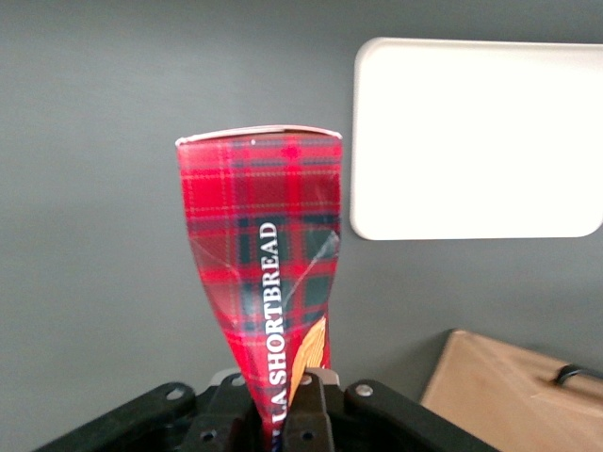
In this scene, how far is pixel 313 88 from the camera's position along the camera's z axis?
0.486 m

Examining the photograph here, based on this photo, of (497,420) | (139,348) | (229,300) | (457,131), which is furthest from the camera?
(139,348)

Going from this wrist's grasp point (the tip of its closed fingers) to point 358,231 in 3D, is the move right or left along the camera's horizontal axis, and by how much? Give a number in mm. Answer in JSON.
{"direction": "right", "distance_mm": 91}

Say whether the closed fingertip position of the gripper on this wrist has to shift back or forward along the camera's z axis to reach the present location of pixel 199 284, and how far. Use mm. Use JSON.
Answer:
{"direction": "forward", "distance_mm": 368}

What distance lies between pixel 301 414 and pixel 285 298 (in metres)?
0.030

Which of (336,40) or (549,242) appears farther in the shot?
(549,242)

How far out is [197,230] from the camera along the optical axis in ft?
0.313

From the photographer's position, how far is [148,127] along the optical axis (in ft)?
1.577

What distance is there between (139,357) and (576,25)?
775 mm

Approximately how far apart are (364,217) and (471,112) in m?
0.208

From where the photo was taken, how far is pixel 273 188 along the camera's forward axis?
0.096 m

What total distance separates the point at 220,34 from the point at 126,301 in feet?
1.283

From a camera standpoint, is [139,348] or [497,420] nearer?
[497,420]

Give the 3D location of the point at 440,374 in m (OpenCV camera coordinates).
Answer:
(0.217, 0.228, 0.578)

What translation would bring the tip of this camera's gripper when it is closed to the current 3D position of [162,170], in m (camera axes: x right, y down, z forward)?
(-0.180, -0.134, 0.330)

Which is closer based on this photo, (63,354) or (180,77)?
(180,77)

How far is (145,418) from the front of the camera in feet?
0.319

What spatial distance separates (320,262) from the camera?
10.2cm

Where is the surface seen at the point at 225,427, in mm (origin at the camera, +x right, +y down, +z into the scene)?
(-19, 47, 87)

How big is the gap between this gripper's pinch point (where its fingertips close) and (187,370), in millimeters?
459

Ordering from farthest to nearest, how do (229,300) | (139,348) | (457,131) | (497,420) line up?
(139,348), (457,131), (497,420), (229,300)

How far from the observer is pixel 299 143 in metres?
0.095

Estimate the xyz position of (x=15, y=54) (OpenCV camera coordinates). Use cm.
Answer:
(-35.7, -21.9, 45.1)

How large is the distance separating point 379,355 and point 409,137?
1.101 feet

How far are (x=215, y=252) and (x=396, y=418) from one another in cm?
6.4

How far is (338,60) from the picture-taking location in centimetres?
48.1

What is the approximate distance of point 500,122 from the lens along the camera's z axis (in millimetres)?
512
